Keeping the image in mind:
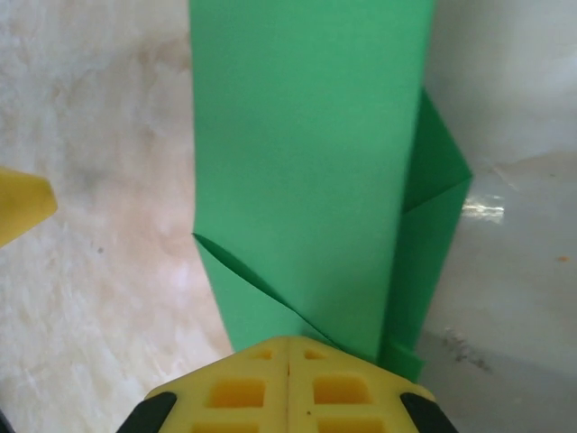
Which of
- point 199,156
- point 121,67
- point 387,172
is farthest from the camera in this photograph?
point 121,67

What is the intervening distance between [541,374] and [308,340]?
5.3cm

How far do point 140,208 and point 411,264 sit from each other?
5.16 inches

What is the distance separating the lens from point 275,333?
0.105 meters

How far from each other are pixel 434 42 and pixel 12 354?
1.144 feet

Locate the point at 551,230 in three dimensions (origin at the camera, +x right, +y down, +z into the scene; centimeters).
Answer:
(5.8, 0.2, 7.8)

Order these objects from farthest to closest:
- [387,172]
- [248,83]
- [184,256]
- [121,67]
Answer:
1. [121,67]
2. [184,256]
3. [248,83]
4. [387,172]

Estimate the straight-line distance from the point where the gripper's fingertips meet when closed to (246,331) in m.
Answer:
0.028

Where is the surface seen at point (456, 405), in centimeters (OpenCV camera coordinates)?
(4.3, 4.7, 9.0)

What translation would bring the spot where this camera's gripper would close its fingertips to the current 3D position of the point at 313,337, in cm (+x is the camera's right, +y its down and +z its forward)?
(0.6, -0.4, 0.1)

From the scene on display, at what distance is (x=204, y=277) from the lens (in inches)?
5.65

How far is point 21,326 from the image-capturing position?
26.3 cm

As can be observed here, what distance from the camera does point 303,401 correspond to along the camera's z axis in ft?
0.199

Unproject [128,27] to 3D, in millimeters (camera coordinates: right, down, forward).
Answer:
(-78, -94, 171)

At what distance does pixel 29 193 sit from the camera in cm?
13.5

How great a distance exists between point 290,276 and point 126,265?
0.371 ft

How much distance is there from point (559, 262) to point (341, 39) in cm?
7.0

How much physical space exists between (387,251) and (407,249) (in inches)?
0.40

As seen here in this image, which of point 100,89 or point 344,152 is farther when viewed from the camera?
point 100,89

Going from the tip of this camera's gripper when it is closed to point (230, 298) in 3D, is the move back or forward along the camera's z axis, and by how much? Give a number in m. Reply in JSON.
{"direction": "forward", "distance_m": 0.029}

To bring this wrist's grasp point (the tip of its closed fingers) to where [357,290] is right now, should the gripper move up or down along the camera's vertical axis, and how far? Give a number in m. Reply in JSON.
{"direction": "up", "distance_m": 0.019}

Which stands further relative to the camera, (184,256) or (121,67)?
(121,67)

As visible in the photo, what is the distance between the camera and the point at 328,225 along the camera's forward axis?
8.9 centimetres

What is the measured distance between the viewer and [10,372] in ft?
0.915

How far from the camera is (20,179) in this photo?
0.448ft

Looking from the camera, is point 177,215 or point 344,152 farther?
point 177,215

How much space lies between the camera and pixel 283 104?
3.81 inches
